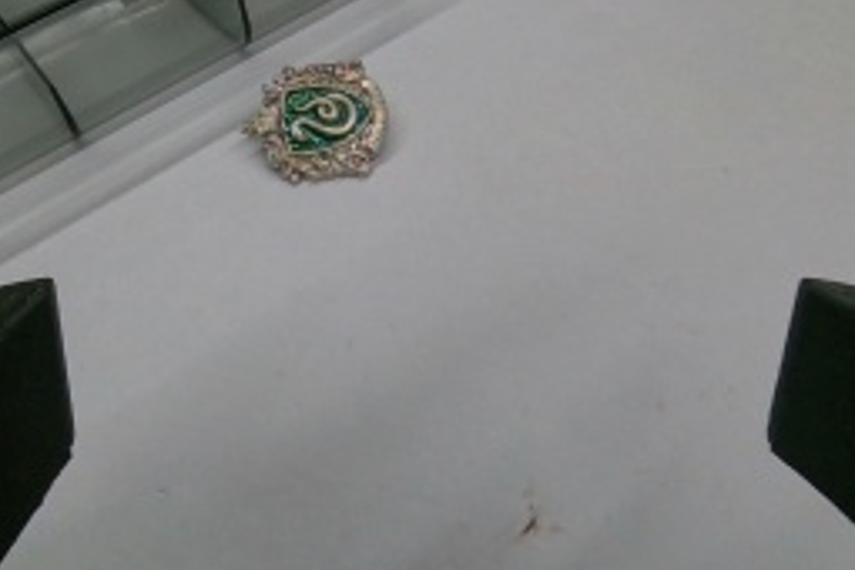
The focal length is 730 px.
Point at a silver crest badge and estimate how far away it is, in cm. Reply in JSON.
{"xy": [320, 125], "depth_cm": 19.8}
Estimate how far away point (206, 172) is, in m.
0.205
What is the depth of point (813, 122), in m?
0.195
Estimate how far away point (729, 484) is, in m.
0.146
